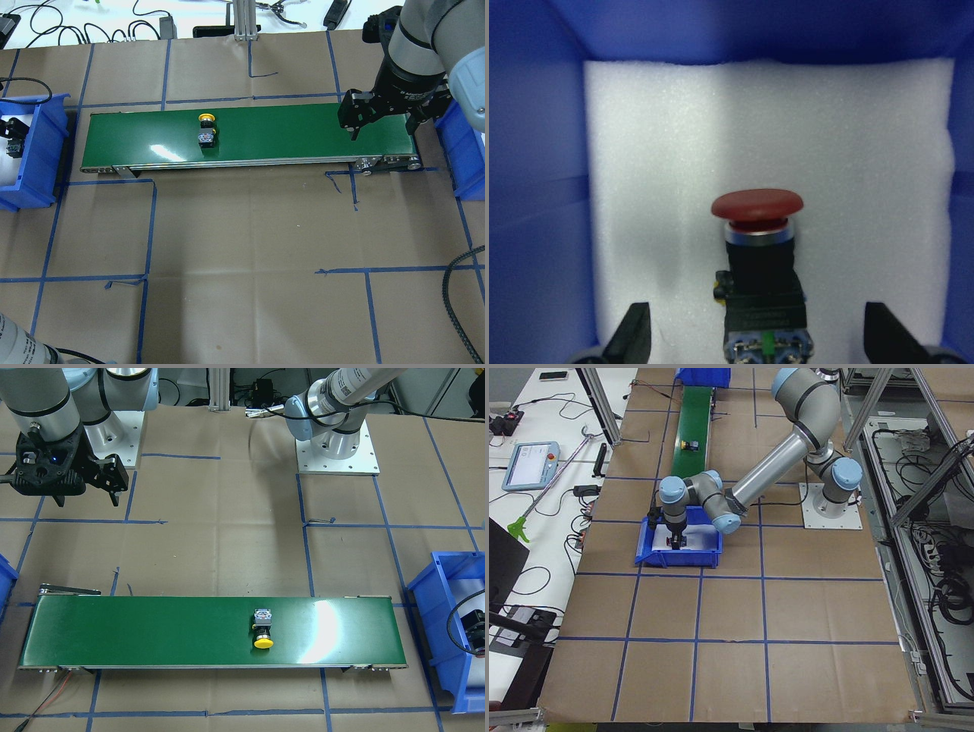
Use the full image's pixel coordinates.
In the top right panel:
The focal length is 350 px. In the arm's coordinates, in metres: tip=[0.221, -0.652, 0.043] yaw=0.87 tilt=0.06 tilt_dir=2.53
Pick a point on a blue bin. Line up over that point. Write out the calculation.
Blue bin: at (535, 189)
Where the gripper would land: (760, 309)
Error right in the picture ~ -0.087 m
Error up in the picture ~ 0.058 m
Picture right, in the arm's axes = (cos(yaw), sin(yaw)) = (cos(0.87), sin(0.87)) = (0.645, 0.764)
Picture up, in the arm's axes = (-sin(yaw), cos(yaw)) = (-0.764, 0.645)
Move = error right * picture right + error up * picture up = -0.087 * (0.645, 0.764) + 0.058 * (-0.764, 0.645) = (-0.100, -0.029) m
Target = tip + move = (0.221, -0.652) + (-0.100, -0.029) = (0.121, -0.681) m
Length of the move = sqrt((-0.100)**2 + (-0.029)**2) = 0.104 m
Lined up already (within 0.02 m)? 0.104 >= 0.02, so no
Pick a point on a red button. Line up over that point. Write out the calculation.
Red button: at (762, 266)
Where the gripper would land: (760, 309)
Error right in the picture ~ 0.000 m
Error up in the picture ~ 0.025 m
Picture right, in the arm's axes = (cos(yaw), sin(yaw)) = (cos(0.87), sin(0.87)) = (0.645, 0.764)
Picture up, in the arm's axes = (-sin(yaw), cos(yaw)) = (-0.764, 0.645)
Move = error right * picture right + error up * picture up = 0.000 * (0.645, 0.764) + 0.025 * (-0.764, 0.645) = (-0.019, 0.016) m
Target = tip + move = (0.221, -0.652) + (-0.019, 0.016) = (0.202, -0.636) m
Length of the move = sqrt((-0.019)**2 + 0.016**2) = 0.025 m
Lined up already (within 0.02 m)? 0.025 >= 0.02, so no
